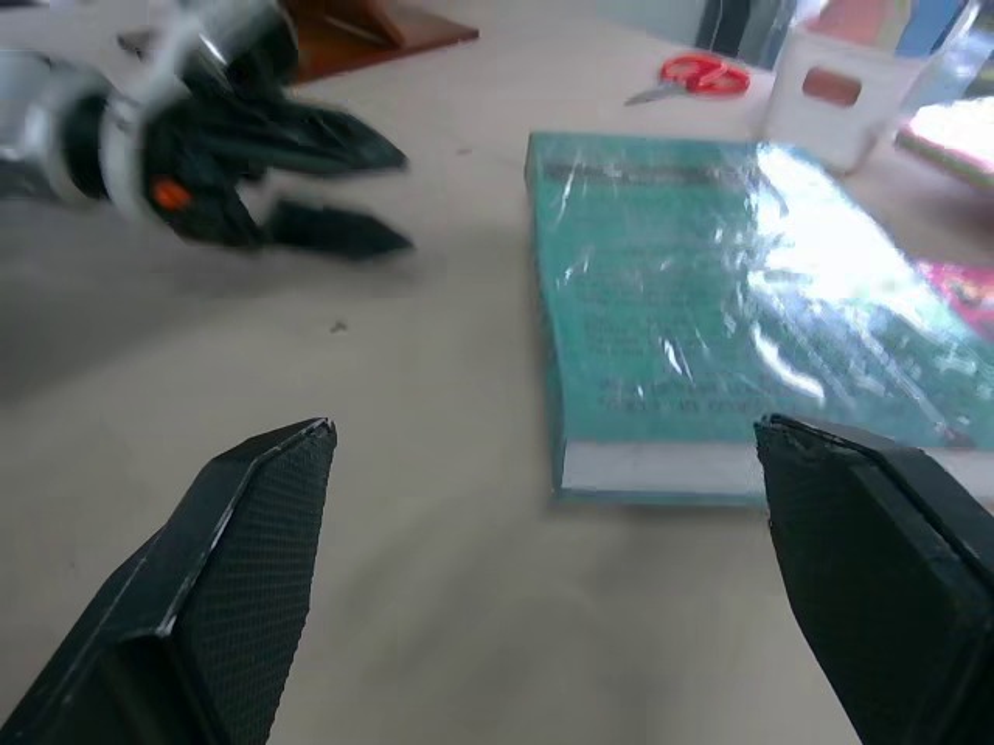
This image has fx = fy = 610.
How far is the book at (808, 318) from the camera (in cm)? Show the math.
True size ≈ 16.7 cm
Edge pixels: (542, 318), (960, 318)
Size in the image = 960 − 542 = 418 px
Depth = focal length × true size ÷ size in the image = 610 × 16.7 ÷ 418 = 24.4 cm
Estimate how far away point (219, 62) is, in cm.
25.7
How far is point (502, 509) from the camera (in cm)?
22.7
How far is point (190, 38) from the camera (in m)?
0.250
